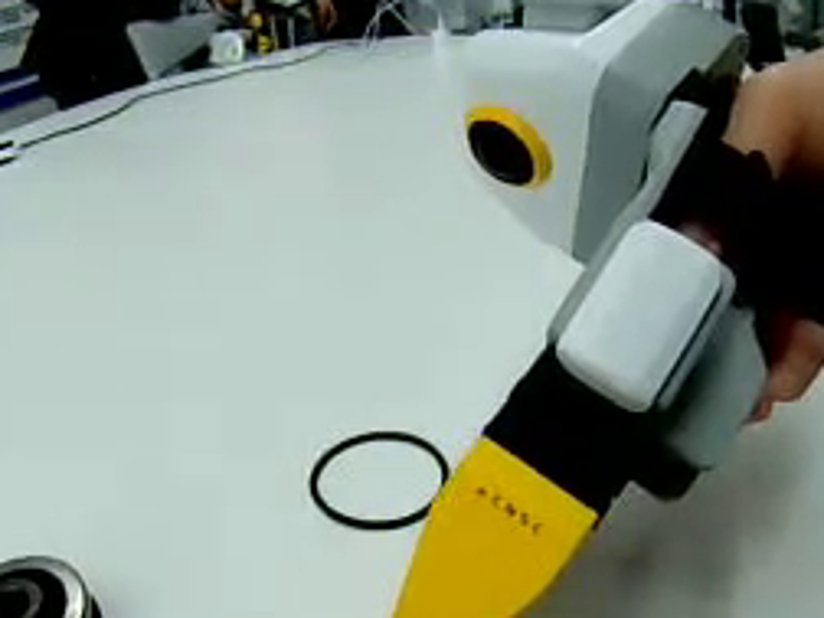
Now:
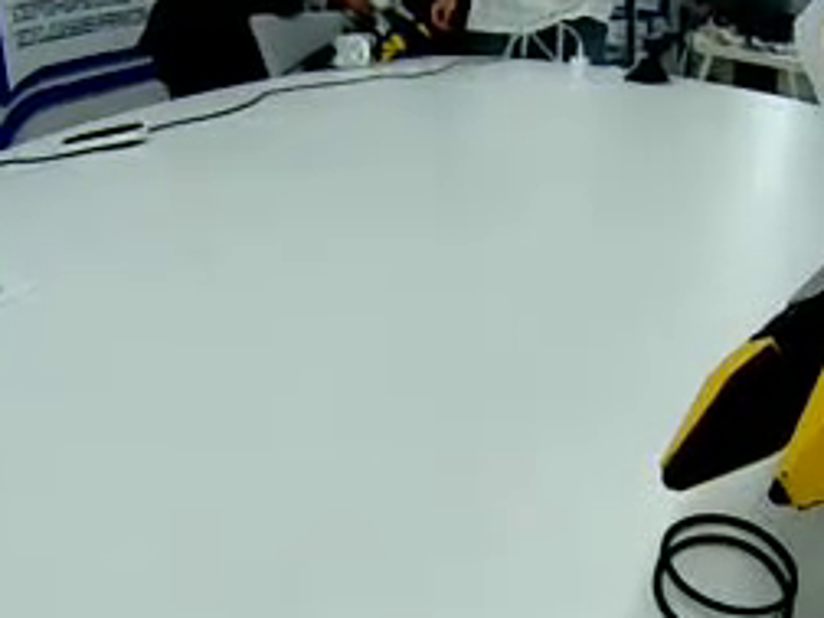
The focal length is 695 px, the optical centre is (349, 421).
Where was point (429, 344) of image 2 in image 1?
[194, 303]
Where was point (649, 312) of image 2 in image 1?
[404, 252]
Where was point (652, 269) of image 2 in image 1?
[426, 215]
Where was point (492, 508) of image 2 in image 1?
[199, 423]
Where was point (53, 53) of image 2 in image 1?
out of view
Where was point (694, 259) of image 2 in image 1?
[474, 202]
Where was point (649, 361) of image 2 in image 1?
[385, 293]
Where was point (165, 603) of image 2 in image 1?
out of view
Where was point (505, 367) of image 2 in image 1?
[250, 314]
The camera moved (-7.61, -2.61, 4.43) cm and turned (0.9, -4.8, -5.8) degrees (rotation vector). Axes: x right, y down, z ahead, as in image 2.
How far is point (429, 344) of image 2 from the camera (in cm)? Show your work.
Same point in image 1: (194, 303)
Lens distortion: small
Without the rotation = (194, 303) rotated by (-0.9, 4.8, 5.8) degrees = (266, 304)
Shift in x = 266 - 429 = -163 px
Pixels from centre = 266 - 349 = -83 px
Depth = (focal length * move right - pixels from centre * move ahead) / shift = (695 * (-7.61) - (-83) * 4.43) / (-163) = (-5288.95 - (-367.69)) / (-163) = -4921.26 / (-163) = 30.2 cm
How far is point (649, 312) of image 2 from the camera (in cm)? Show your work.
Same point in image 1: (404, 252)
Lens distortion: too large to triangulate
Estimated depth ≈ 30.7 cm
